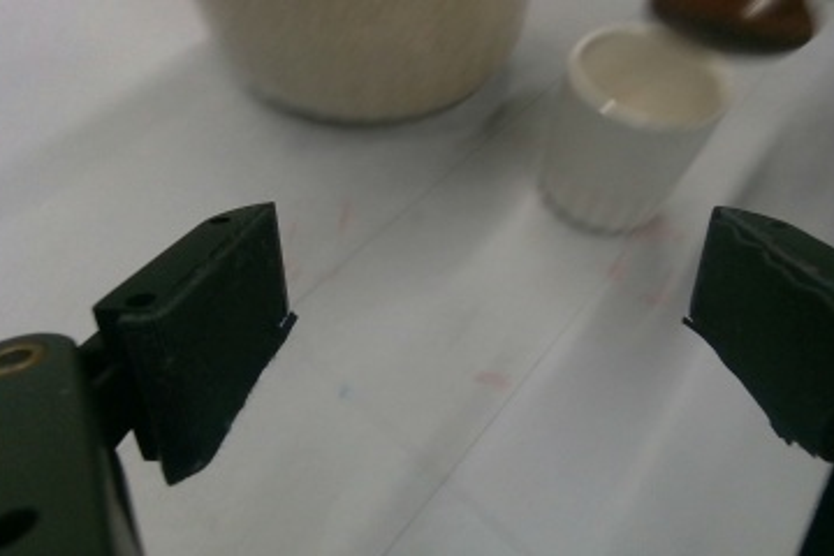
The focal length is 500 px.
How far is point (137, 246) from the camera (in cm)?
21.9
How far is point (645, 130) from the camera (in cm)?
18.0
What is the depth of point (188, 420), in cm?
7.0
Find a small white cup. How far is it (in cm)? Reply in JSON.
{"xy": [645, 89], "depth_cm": 22.4}
